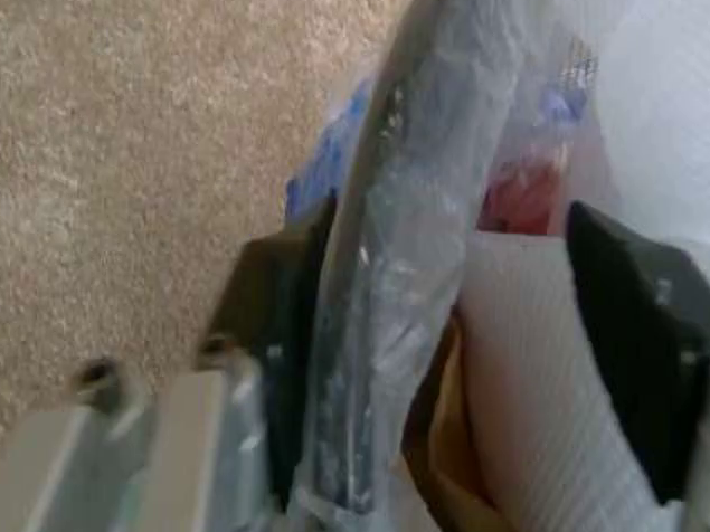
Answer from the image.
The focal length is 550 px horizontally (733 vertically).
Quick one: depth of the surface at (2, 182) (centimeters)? Maybe 31.6 cm.
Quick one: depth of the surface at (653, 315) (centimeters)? Maybe 9.5 cm.
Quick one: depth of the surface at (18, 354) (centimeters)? Maybe 30.2 cm.
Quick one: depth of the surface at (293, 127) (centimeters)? Maybe 38.2 cm.
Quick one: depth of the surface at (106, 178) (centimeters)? Maybe 33.4 cm.
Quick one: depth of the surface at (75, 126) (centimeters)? Maybe 33.4 cm.
